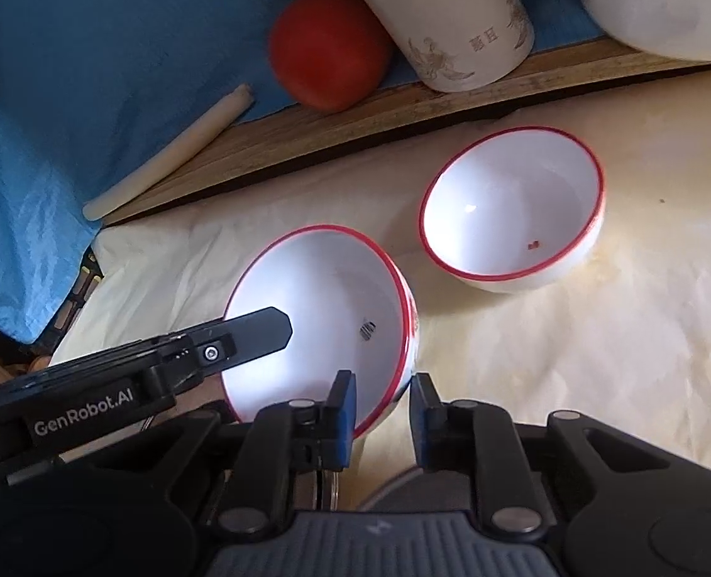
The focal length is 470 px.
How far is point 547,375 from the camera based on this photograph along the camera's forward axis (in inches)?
7.25

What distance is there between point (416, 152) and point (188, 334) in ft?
0.624

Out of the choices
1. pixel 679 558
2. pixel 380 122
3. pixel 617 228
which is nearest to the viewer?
pixel 679 558

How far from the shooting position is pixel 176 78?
34.1cm

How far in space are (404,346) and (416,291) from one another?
107 millimetres

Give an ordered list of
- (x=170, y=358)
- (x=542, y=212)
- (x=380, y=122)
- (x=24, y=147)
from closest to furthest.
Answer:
(x=170, y=358) < (x=542, y=212) < (x=380, y=122) < (x=24, y=147)

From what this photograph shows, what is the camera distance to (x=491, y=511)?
2.29 inches

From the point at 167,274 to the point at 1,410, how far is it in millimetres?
334

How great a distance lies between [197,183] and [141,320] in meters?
0.149

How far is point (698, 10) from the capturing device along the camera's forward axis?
0.364ft

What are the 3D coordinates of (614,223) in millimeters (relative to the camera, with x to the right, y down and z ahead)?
(125, -31, 199)

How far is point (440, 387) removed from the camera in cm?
21.2

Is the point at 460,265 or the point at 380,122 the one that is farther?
the point at 380,122

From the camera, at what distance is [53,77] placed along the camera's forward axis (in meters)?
0.329

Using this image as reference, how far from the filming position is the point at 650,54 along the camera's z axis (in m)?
0.153

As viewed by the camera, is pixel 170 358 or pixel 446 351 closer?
pixel 170 358

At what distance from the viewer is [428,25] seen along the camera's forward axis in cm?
17.9

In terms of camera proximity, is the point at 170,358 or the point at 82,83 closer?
the point at 170,358

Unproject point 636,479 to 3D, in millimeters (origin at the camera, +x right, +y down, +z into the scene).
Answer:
(43, 30, 59)

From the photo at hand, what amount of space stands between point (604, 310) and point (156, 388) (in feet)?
0.587

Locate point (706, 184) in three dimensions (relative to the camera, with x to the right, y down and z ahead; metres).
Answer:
(0.167, -0.049, 0.172)

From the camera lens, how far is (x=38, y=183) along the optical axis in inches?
15.29

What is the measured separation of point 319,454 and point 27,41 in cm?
42.6
